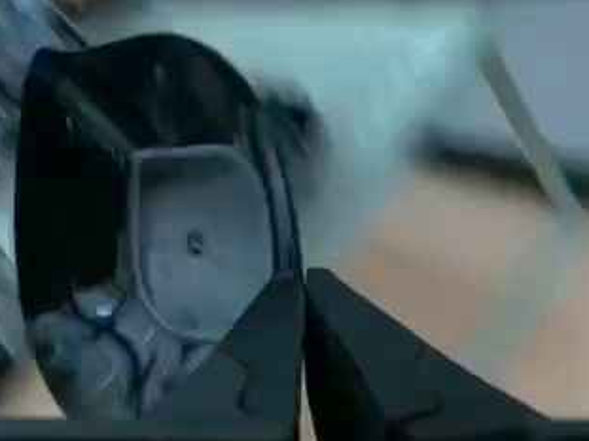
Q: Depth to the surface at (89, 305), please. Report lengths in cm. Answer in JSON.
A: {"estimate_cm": 15.3}
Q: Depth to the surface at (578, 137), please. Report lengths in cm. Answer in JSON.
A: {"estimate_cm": 146.1}
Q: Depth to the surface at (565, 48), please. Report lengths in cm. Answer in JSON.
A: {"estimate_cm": 164.0}
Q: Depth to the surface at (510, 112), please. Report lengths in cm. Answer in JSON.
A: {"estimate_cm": 30.9}
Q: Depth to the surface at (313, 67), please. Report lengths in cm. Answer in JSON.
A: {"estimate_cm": 31.8}
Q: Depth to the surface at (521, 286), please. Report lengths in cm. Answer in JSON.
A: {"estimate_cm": 35.4}
